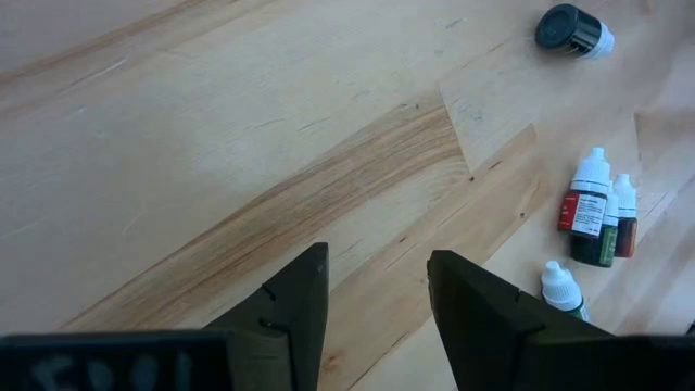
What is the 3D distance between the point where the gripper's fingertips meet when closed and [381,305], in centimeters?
3.9

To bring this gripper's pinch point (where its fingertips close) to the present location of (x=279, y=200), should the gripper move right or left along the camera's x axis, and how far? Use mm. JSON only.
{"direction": "left", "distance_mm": 33}

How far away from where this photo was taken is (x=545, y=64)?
0.171m

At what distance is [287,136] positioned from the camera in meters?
0.112

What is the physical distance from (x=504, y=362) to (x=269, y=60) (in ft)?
0.326

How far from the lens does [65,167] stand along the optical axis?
0.086 meters

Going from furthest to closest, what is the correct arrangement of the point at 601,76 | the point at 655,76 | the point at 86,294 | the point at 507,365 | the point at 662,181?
the point at 662,181 > the point at 655,76 > the point at 601,76 > the point at 86,294 > the point at 507,365

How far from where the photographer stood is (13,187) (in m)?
0.082

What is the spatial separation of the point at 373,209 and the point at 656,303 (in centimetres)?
28.2

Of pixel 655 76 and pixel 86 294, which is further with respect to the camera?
pixel 655 76

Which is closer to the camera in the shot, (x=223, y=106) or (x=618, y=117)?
(x=223, y=106)

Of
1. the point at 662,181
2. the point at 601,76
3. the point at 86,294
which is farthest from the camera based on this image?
the point at 662,181

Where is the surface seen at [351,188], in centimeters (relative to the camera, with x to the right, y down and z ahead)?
(0.0, -0.4, 12.6)

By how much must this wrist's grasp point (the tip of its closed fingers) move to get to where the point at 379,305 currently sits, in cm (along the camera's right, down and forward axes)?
(0.1, 2.3, 3.0)

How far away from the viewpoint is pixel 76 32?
0.084 m

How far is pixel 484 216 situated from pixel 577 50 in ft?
0.294

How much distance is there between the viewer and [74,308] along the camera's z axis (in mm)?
91

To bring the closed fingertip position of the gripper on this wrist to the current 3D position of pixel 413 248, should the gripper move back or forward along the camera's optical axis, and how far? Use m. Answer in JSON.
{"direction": "forward", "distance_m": 0.035}

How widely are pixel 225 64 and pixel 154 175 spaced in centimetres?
3.7

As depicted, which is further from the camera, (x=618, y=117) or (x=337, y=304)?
(x=618, y=117)

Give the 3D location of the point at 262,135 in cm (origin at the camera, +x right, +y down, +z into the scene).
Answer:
(-2.7, -2.0, 10.9)

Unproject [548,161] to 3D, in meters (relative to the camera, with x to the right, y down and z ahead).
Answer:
(0.103, -0.020, 0.182)

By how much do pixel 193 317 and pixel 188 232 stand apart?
0.086 feet

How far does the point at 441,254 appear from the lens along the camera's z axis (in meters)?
0.098

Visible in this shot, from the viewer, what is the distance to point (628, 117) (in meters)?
0.216

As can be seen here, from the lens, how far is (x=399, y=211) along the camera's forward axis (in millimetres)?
138

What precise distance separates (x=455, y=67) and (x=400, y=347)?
118 mm
